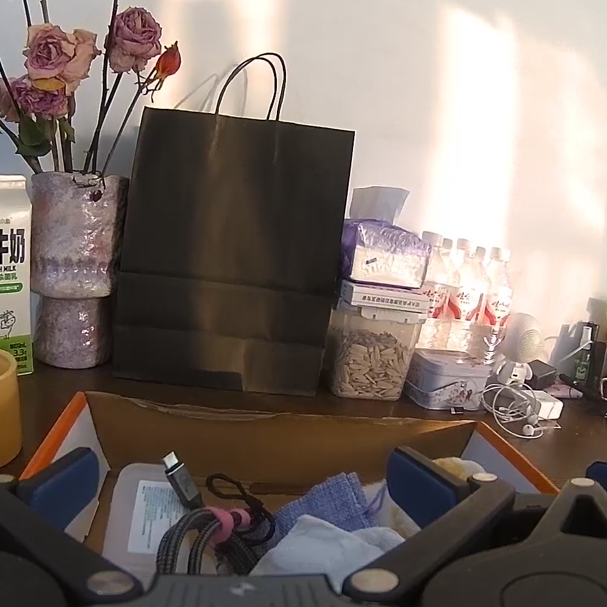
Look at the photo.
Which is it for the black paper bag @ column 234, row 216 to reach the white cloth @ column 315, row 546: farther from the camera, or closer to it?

Closer.

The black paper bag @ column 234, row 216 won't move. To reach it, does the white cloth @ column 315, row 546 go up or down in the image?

Up.

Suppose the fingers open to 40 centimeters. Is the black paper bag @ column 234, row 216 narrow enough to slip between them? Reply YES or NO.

YES.

